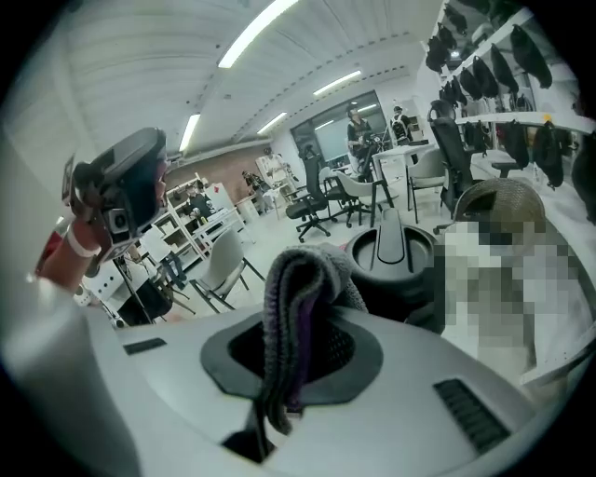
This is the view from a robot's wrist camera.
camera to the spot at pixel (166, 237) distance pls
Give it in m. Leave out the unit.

2.53

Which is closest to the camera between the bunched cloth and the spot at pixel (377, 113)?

bunched cloth

